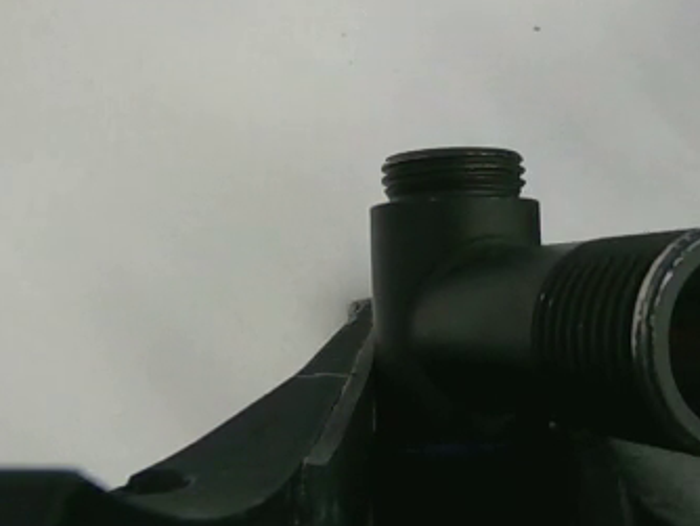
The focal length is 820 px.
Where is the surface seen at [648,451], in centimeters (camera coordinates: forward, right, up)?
(7.8, 2.9, -1.9)

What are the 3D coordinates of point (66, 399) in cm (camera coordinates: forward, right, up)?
(31.3, -10.1, -4.9)

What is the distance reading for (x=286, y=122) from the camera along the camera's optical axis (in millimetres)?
376

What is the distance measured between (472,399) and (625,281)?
0.100 ft

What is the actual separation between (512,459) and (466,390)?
0.051 ft

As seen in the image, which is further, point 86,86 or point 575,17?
point 575,17

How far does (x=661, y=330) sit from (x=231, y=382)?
275mm

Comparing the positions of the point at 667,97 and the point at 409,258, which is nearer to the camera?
the point at 409,258

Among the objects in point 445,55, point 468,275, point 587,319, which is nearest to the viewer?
point 587,319

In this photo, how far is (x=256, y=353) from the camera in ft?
1.10

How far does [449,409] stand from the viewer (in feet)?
0.32

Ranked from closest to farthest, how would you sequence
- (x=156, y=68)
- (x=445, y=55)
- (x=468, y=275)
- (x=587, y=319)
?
(x=587, y=319), (x=468, y=275), (x=156, y=68), (x=445, y=55)

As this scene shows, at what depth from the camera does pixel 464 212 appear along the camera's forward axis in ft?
0.34

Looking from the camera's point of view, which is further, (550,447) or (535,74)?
(535,74)

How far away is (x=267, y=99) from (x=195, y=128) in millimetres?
36

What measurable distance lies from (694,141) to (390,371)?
0.40m

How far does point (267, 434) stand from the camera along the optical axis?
0.09m

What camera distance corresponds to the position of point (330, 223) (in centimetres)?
36.5

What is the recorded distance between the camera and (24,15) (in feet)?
1.18

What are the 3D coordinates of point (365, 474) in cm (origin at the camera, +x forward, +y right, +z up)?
(7.8, 0.2, -2.0)

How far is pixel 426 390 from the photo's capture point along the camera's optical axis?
10.1 cm

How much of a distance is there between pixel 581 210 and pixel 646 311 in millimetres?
352

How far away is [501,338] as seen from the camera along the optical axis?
0.283 ft
